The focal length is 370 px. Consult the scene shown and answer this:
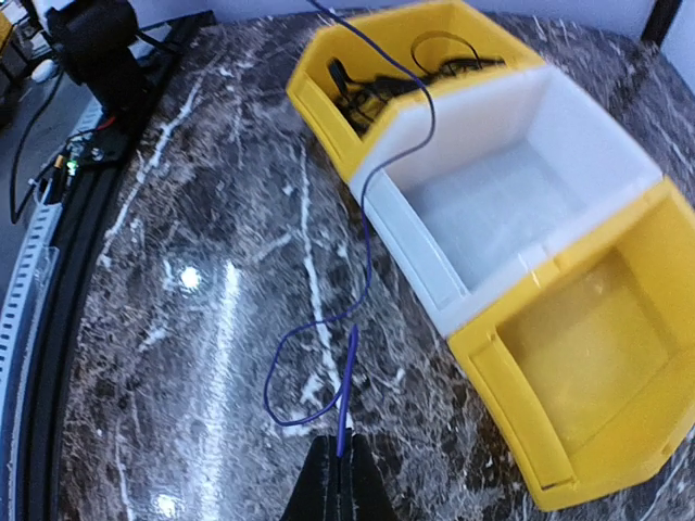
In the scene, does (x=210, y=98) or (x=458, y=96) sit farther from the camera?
(x=210, y=98)

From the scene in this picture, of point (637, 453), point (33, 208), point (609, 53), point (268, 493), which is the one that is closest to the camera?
point (637, 453)

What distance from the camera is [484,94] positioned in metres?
0.214

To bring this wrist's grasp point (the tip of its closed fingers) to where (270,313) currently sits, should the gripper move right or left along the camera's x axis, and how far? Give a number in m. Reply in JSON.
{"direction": "left", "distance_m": 0.045}

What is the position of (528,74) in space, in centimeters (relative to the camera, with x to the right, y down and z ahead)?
(13.7, -13.4, 22.0)

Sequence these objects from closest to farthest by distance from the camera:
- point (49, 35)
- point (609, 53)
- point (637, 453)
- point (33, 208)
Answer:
point (637, 453) < point (49, 35) < point (33, 208) < point (609, 53)

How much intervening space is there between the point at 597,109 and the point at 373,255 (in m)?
0.197

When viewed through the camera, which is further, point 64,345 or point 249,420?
point 64,345

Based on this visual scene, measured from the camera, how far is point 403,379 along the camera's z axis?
222 mm

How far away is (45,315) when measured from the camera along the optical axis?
26.5 centimetres

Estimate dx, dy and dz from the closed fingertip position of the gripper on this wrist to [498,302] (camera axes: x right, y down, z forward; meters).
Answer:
(0.080, -0.032, 0.079)

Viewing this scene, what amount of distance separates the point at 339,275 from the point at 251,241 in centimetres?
7.3

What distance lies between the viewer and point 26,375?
242 millimetres

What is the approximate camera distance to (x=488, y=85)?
8.48 inches

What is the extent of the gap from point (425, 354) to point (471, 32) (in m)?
0.272

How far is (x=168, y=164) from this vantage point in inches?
12.64

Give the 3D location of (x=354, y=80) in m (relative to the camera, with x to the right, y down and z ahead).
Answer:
(0.014, -0.149, 0.283)

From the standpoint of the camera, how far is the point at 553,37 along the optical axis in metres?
0.365

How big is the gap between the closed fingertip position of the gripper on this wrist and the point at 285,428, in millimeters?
137

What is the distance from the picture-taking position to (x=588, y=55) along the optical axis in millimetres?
346

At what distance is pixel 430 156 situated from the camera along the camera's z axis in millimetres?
246

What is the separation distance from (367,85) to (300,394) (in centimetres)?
24.7

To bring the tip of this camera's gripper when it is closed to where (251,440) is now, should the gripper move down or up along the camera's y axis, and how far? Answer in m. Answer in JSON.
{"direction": "down", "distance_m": 0.061}

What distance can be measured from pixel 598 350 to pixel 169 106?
1.511 feet

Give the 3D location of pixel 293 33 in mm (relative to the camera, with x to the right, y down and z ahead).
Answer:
(-54, -281, 398)

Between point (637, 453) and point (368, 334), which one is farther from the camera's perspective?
point (368, 334)

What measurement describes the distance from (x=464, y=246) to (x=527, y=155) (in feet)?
0.363
